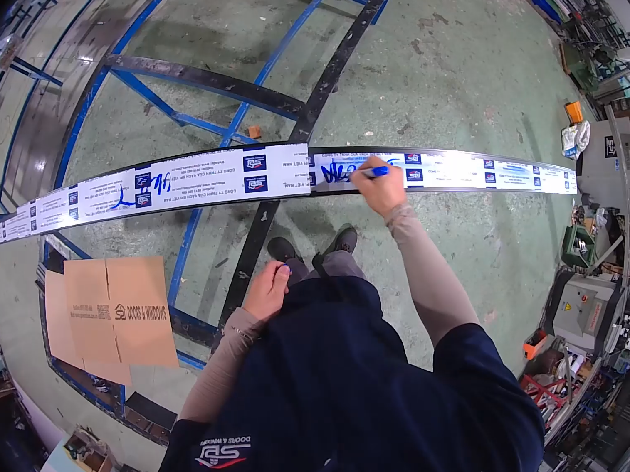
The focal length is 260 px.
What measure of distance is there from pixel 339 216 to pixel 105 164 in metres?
1.630

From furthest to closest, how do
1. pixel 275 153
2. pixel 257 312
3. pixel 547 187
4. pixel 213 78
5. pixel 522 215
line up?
1. pixel 522 215
2. pixel 547 187
3. pixel 213 78
4. pixel 275 153
5. pixel 257 312

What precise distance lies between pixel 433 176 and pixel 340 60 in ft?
1.255

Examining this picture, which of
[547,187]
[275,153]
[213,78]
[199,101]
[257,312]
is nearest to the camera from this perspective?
[257,312]

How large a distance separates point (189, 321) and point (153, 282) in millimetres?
138

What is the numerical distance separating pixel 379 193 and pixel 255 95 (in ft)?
1.274

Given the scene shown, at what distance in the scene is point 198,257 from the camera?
1364mm

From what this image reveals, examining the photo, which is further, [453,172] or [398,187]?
[453,172]

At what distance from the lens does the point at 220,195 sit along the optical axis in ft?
1.486

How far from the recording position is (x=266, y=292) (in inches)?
16.64

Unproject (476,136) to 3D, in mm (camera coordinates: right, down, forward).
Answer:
(1177, -737, 1494)

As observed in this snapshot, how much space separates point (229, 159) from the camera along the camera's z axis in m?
0.449

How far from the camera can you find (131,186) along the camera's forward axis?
429mm

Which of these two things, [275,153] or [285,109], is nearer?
[275,153]

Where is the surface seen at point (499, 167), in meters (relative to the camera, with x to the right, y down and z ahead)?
(0.521, -0.197, 0.567)

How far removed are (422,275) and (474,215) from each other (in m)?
1.509

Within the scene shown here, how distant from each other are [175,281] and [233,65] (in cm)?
134.1

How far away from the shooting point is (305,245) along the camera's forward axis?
141.6cm

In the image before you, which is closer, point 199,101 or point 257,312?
point 257,312

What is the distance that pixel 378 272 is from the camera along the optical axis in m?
1.474

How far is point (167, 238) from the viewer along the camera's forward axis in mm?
1343

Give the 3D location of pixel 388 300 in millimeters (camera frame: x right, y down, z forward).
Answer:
(440, 393, 1467)

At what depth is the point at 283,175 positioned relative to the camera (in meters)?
0.461
